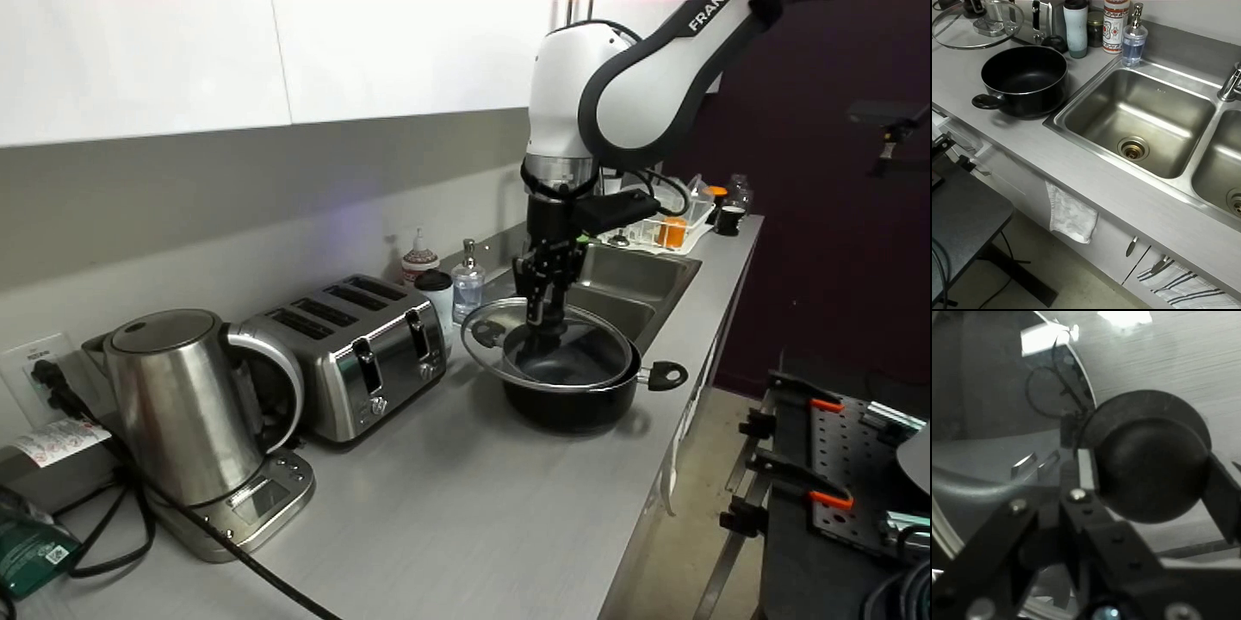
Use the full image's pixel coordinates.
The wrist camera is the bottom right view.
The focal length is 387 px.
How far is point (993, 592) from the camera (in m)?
0.090
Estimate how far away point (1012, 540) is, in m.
0.104
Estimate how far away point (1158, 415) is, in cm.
15.8
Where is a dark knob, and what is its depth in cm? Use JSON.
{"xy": [1152, 464], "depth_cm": 15.1}
